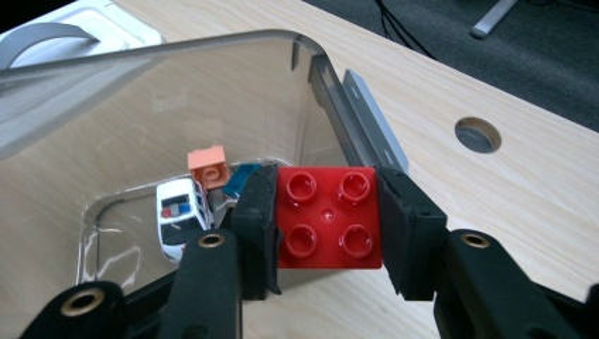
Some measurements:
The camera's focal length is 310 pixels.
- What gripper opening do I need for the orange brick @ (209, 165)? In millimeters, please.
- 31 mm
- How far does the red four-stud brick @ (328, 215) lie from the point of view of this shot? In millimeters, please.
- 96 mm
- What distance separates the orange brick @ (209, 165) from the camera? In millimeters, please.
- 268 mm
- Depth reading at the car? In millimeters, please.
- 230 mm
